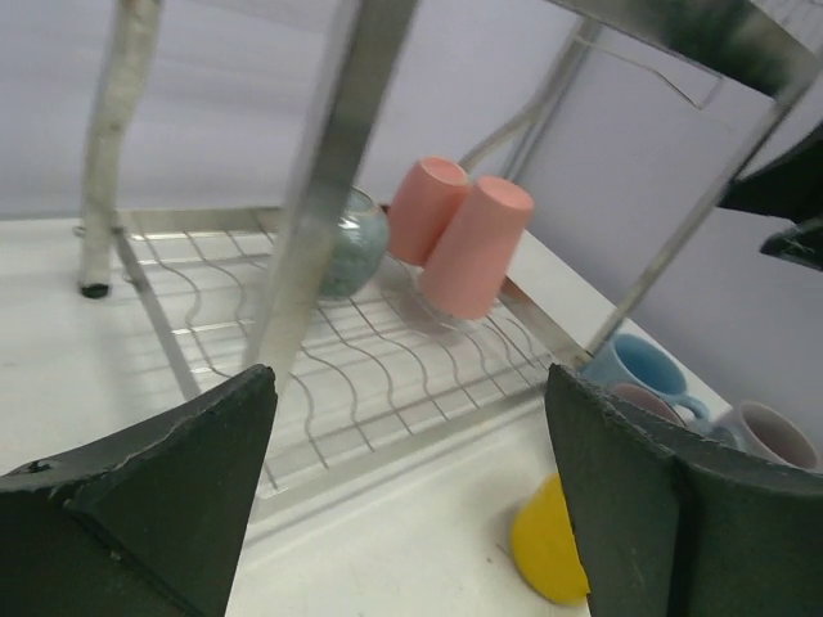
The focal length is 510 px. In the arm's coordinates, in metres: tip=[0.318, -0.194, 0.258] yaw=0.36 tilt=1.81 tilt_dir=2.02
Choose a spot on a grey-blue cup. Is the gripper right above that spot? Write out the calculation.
Grey-blue cup: at (610, 366)
Spot straight below the gripper: below the image
Offset right in the image ≈ 0.266 m
Offset up in the image ≈ 0.274 m
Image right, in the arm's axes = (cos(yaw), sin(yaw)) = (cos(0.36), sin(0.36)) = (0.936, 0.352)
Image up, in the arm's axes = (-sin(yaw), cos(yaw)) = (-0.352, 0.936)
Move = offset right * image right + offset up * image up = 0.266 * (0.936, 0.352) + 0.274 * (-0.352, 0.936) = (0.153, 0.350) m
Target = tip + move = (0.318, -0.194) + (0.153, 0.350) = (0.471, 0.156) m
Length of the move = sqrt(0.153^2 + 0.350^2) = 0.382 m
Lined up (within 0.02 m)? 0.382 >= 0.02, so no
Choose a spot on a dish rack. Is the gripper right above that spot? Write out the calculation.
Dish rack: at (387, 379)
Spot straight below the gripper: below the image
Offset right in the image ≈ 0.058 m
Offset up in the image ≈ 0.251 m
Image right, in the arm's axes = (cos(yaw), sin(yaw)) = (cos(0.36), sin(0.36)) = (0.936, 0.352)
Image up, in the arm's axes = (-sin(yaw), cos(yaw)) = (-0.352, 0.936)
Move = offset right * image right + offset up * image up = 0.058 * (0.936, 0.352) + 0.251 * (-0.352, 0.936) = (-0.034, 0.255) m
Target = tip + move = (0.318, -0.194) + (-0.034, 0.255) = (0.284, 0.061) m
Length of the move = sqrt((-0.034)^2 + 0.255^2) = 0.257 m
Lined up (within 0.02 m)? 0.257 >= 0.02, so no
